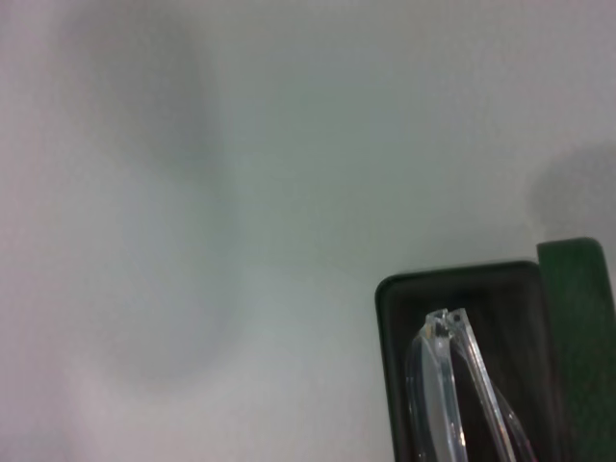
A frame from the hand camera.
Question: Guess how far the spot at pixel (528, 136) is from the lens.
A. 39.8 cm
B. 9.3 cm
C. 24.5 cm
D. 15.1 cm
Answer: C. 24.5 cm

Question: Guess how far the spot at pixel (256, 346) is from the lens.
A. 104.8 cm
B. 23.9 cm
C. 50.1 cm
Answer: B. 23.9 cm

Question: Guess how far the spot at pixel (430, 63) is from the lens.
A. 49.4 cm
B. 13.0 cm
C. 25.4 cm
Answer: C. 25.4 cm

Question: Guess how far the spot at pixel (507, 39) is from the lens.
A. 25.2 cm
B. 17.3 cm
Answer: A. 25.2 cm

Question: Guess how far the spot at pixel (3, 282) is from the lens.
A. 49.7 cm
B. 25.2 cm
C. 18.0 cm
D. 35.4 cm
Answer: B. 25.2 cm

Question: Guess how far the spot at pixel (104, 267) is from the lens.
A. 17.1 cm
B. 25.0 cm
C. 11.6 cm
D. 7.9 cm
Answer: B. 25.0 cm

